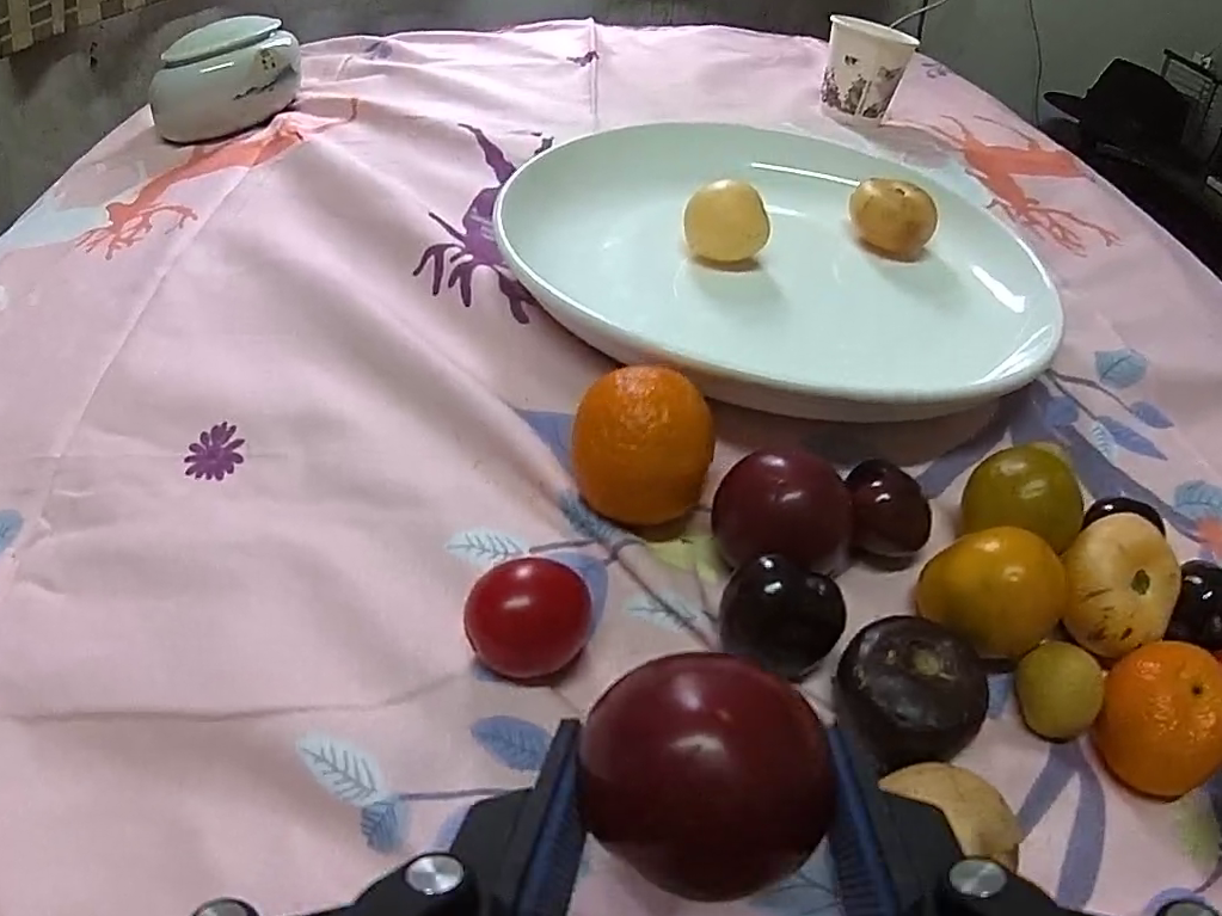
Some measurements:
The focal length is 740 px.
Query: Which direction, left or right, would a camera pan that heads away from the paper cup?
a) right
b) left
Result: b
Query: In a re-render with exponential distance fog, which would show weaker contrast, the lidded white jar or the dark red plum?
a) the dark red plum
b) the lidded white jar
Result: b
Query: Looking from the camera, should the label 'the lidded white jar is on the right of the dark red plum' be rejected?
a) yes
b) no
Result: a
Query: If the dark red plum were nudged slightly to the left in the image, would the gap between it and the lidded white jar in the photo shrink?
a) yes
b) no
Result: a
Query: If the true camera distance of the lidded white jar were mistakenly recorded as the distance of the dark red plum, would the recorded value for the dark red plum be too low or too high?
a) too low
b) too high
Result: b
Query: Which side, left or right, should the arm veer to avoid clipping the pink flowered cloth located at column 167, row 510?
a) left
b) right
Result: b
